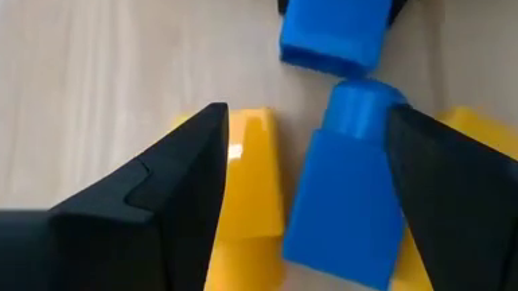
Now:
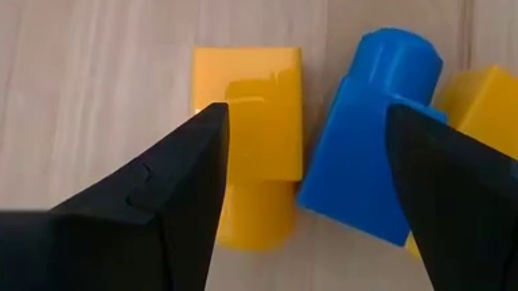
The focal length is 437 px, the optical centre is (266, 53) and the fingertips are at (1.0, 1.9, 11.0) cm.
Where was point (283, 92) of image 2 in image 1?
[259, 150]
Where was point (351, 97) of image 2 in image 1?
[325, 146]
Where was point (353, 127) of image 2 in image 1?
[329, 172]
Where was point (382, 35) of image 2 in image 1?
[352, 84]
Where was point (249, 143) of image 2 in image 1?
[231, 202]
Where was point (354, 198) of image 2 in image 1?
[335, 246]
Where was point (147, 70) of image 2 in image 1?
[138, 137]
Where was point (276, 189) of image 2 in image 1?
[259, 247]
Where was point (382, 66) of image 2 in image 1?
[354, 114]
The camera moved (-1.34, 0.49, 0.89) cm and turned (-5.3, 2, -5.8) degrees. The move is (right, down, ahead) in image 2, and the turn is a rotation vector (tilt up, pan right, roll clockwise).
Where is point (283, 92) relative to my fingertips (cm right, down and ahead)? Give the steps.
In image 1: (259, 150)
Lens distortion: small
Without the rotation = (259, 150) rotated by (5.3, -2, 5.8) degrees = (236, 107)
Shift in x = 236 − 283 = -47 px
Pixels from centre = 236 − 266 = -30 px
Depth = (focal length × move right − pixels from centre × move ahead) ÷ shift = (437 × (-1.34) − (-30) × 0.89) ÷ (-47) = (-585.58 − (-26.7)) ÷ (-47) = -558.88 ÷ (-47) = 11.9 cm
Right of the camera = (x − centre x) × depth ÷ focal length = (283 − 266) × 11.9 ÷ 437 = 0.5 cm
Down from the camera = (y − centre y) × depth ÷ focal length = (92 − 53) × 11.9 ÷ 437 = 1.1 cm
Offset = (right, down, depth) − fingertips = (0.5, 1.1, 11.9) − (1.0, 1.9, 11.0) = (-0.5, -0.8, 0.9) cm
Between the fingers? maybe
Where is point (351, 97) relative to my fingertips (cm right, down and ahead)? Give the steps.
In image 1: (325, 146)
Lens distortion: small
Without the rotation = (325, 146) rotated by (5.3, -2, 5.8) degrees = (301, 109)
Shift in x = 301 − 351 = -50 px
Pixels from centre = 301 − 266 = 35 px
Depth = (focal length × move right − pixels from centre × move ahead) ÷ shift = (437 × (-1.34) − 35 × 0.89) ÷ (-50) = (-585.58 − 31.15) ÷ (-50) = -616.73 ÷ (-50) = 12.3 cm
Right of the camera = (x − centre x) × depth ÷ focal length = (351 − 266) × 12.3 ÷ 437 = 2.4 cm
Down from the camera = (y − centre y) × depth ÷ focal length = (97 − 53) × 12.3 ÷ 437 = 1.2 cm
Offset = (right, down, depth) − fingertips = (2.4, 1.2, 12.3) − (1.0, 1.9, 11.0) = (1.4, -0.7, 1.3) cm
Between the fingers? maybe
